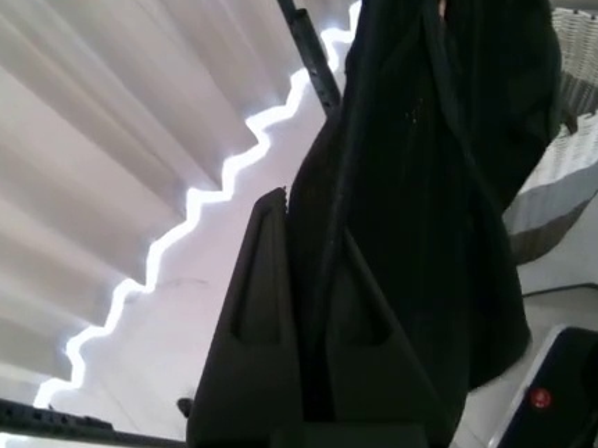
Out of the spot at (232, 64) and the spot at (13, 203), which one is the farther away?
spot at (232, 64)
is the spot at (569, 371) closer than 1 m to the camera
Reply YES or NO.
YES.
More than 0.77 m between the camera and the spot at (215, 60)? Reply YES or NO.
YES.
camera to the spot at (597, 4) distance pls
I need it in meters. Leave out the unit.
1.40
I want to know how far the spot at (165, 140) is from the spot at (215, 60). I need it in meters. Leave out the unit.
0.27
Any idea how far the spot at (597, 4) is from the spot at (13, 203)? I need it in meters. Leave out the unit.
1.69
